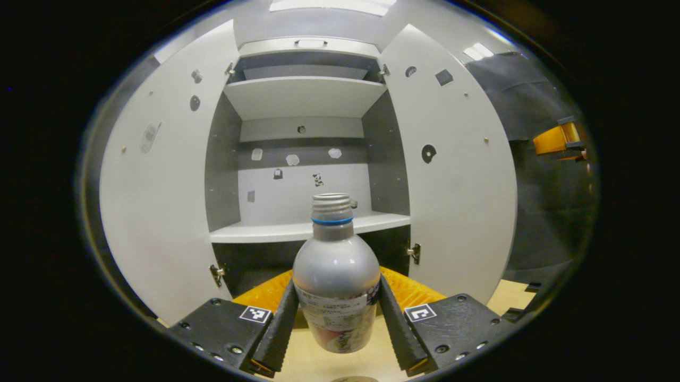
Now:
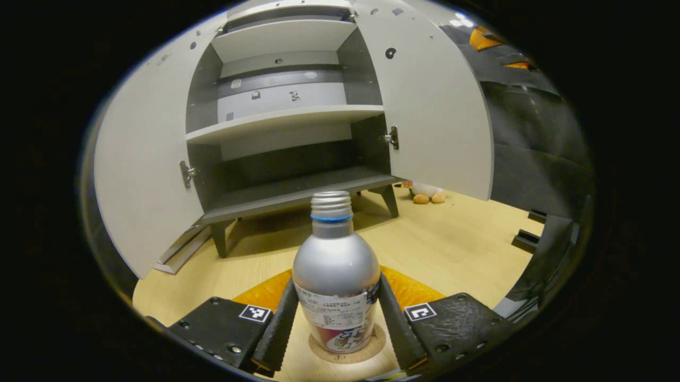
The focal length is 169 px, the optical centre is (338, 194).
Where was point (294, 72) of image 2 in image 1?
[317, 148]
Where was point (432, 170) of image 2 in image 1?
[444, 292]
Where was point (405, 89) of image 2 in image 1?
[437, 211]
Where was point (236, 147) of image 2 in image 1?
hidden
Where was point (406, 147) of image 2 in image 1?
[426, 266]
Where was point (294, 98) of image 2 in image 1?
[317, 183]
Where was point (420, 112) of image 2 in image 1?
[446, 241]
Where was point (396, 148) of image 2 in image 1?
[416, 263]
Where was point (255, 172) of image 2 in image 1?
[276, 256]
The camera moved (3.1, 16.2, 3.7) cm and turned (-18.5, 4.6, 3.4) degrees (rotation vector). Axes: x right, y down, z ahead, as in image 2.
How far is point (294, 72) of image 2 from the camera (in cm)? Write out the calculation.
In image 1: (317, 148)
Lens distortion: too large to triangulate
Estimated depth ≈ 46.0 cm
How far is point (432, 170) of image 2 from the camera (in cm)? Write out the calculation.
In image 1: (444, 292)
Lens distortion: too large to triangulate
Estimated depth ≈ 25.6 cm
